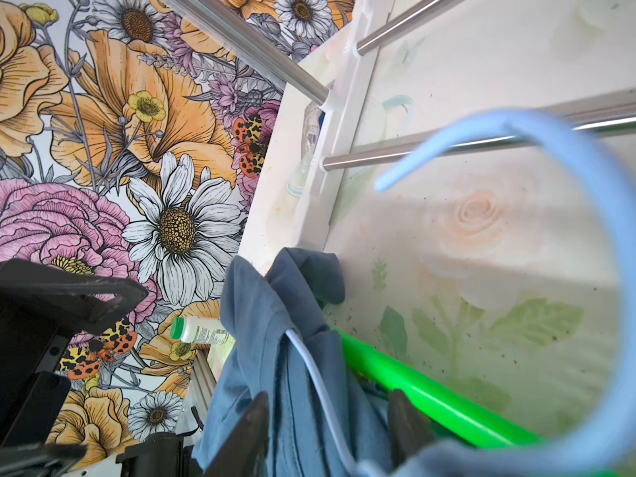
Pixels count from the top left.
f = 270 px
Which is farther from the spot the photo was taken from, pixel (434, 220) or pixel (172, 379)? Pixel (172, 379).
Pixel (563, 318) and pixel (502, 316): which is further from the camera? Pixel (502, 316).
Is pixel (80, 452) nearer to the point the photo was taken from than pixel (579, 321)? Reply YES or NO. YES.
